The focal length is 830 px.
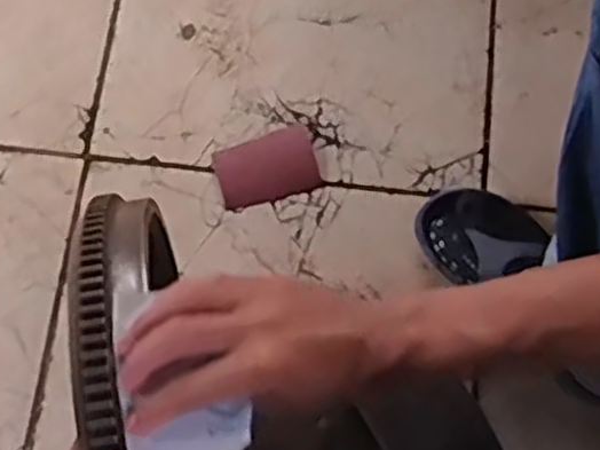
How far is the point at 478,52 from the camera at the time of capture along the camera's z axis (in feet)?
2.885

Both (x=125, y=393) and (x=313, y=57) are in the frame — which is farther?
(x=313, y=57)

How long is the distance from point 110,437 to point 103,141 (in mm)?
468

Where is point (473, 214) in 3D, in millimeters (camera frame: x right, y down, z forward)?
(165, -10, 781)

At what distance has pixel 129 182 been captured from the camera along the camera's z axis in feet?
2.742

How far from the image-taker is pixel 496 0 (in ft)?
2.959

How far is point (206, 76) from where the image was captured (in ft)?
2.857

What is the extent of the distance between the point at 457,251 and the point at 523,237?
62mm

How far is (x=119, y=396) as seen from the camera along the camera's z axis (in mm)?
449

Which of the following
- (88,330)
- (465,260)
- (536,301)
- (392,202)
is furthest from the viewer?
(392,202)

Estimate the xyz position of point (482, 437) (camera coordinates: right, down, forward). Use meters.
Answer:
(0.161, 0.188, 0.719)

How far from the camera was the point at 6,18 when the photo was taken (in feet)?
2.954

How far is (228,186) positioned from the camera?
83.6cm

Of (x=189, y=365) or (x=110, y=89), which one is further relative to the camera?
(x=110, y=89)

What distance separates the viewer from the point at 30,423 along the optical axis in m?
0.766

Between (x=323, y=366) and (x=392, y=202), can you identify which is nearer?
(x=323, y=366)

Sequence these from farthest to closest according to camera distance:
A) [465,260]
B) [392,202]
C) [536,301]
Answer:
[392,202] → [465,260] → [536,301]

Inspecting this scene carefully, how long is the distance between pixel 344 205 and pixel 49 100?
1.062 feet

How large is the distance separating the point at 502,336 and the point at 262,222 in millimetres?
434

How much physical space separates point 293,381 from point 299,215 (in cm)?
41.4

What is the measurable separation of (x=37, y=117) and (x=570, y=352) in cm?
62.7

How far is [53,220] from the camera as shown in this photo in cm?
83.0

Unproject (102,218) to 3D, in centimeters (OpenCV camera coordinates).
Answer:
(-12.5, -0.4, 52.8)
